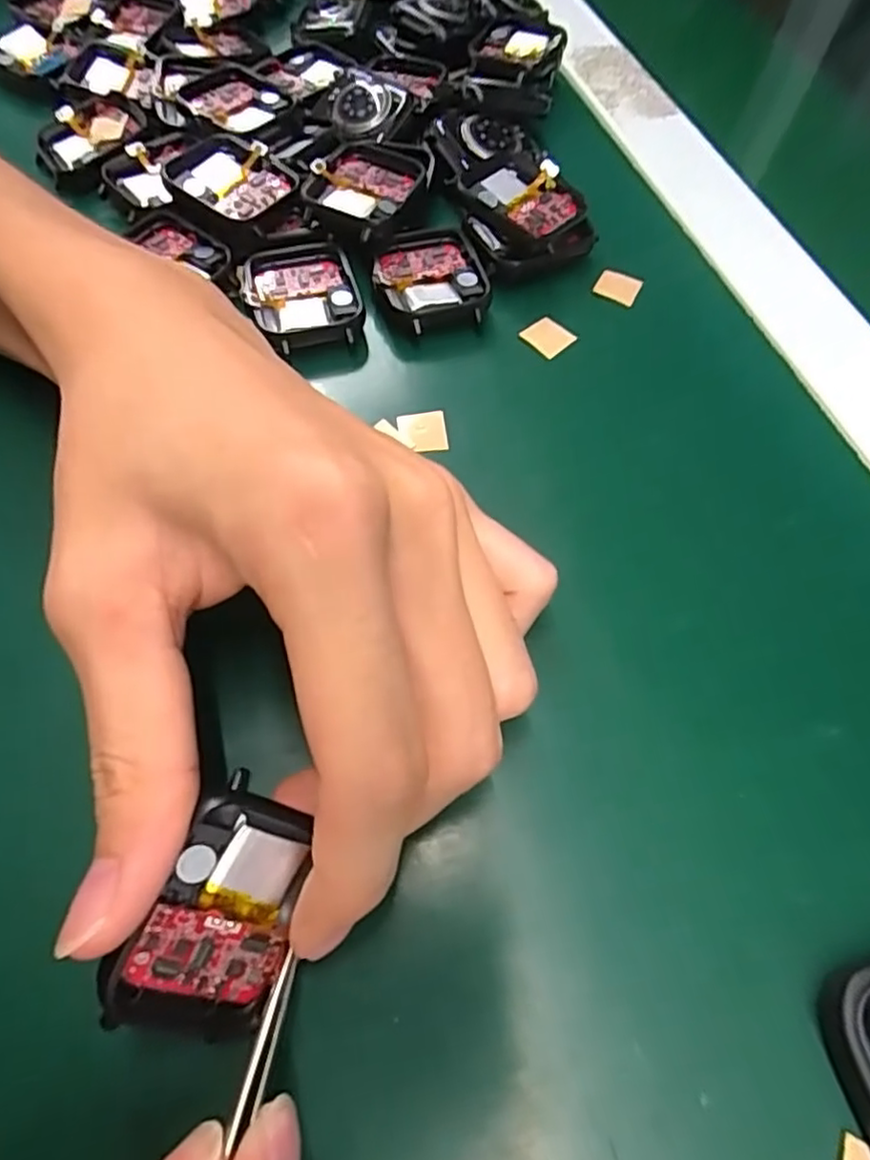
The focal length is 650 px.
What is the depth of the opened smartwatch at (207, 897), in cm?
13.3
